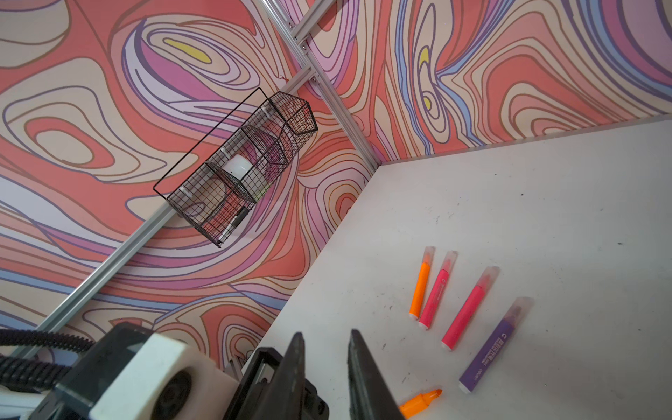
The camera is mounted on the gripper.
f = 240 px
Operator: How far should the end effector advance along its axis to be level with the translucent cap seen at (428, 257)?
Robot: About 303 mm.
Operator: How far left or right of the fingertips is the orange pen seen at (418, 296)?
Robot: 159 mm to the right.
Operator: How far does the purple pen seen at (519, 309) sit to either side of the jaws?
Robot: 255 mm to the right.
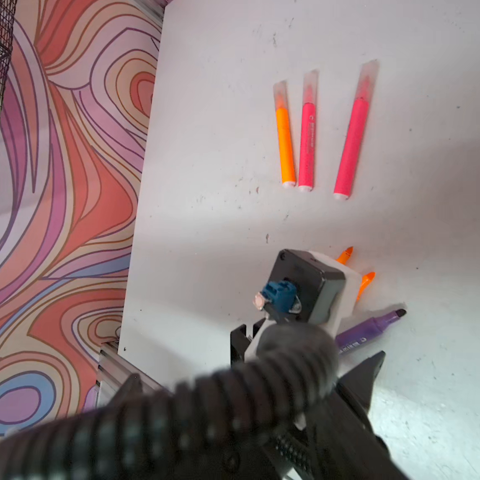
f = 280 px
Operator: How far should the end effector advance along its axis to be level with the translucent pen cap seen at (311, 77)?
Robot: About 328 mm.
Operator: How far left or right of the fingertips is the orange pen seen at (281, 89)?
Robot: 77 mm to the right.
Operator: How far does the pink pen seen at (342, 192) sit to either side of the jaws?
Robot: 125 mm to the right.
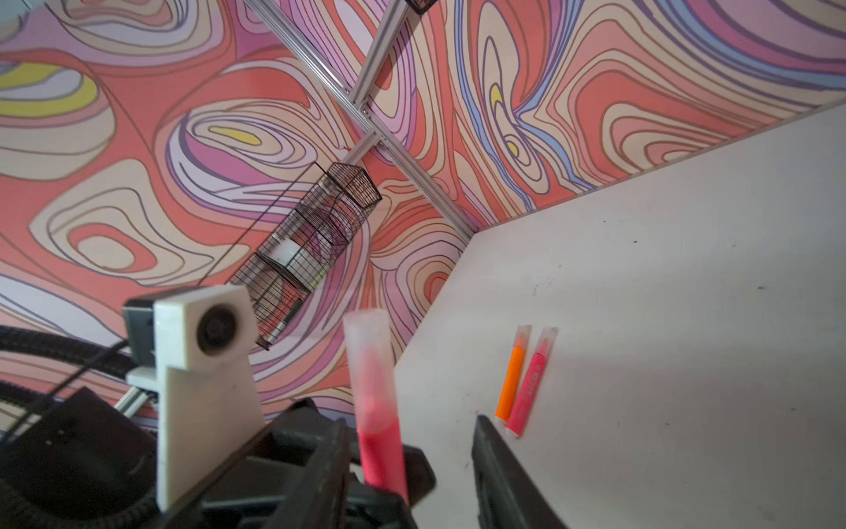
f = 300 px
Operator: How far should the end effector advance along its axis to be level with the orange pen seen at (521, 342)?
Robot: About 265 mm.
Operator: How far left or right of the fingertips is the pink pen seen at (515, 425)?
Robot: 122 mm to the right.
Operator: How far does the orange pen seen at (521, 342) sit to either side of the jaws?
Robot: 156 mm to the right.
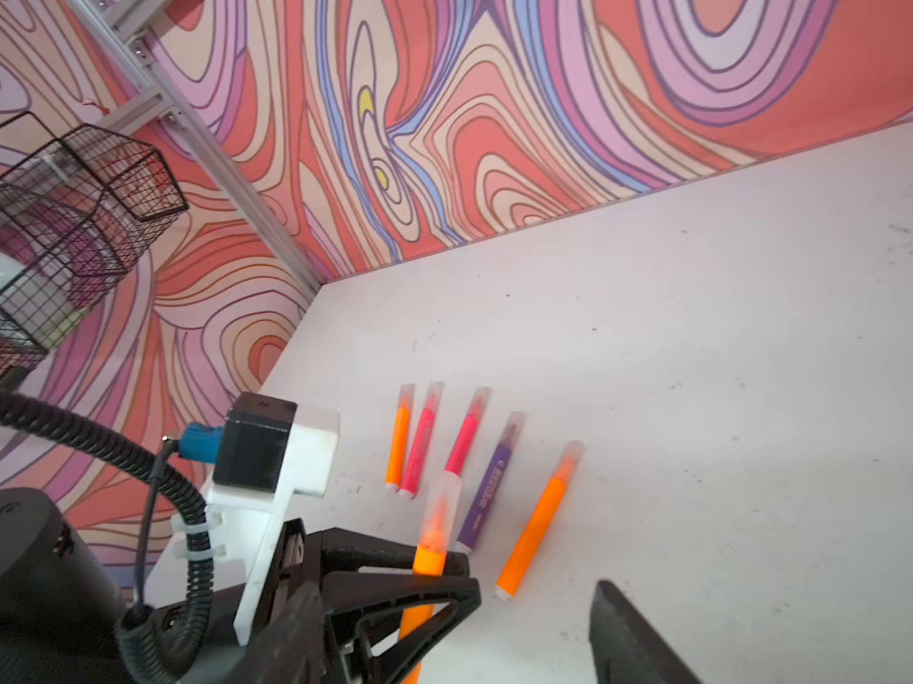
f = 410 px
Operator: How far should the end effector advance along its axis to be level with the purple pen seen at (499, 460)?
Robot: About 259 mm.
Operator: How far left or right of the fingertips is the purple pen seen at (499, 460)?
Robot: 42 mm to the right.
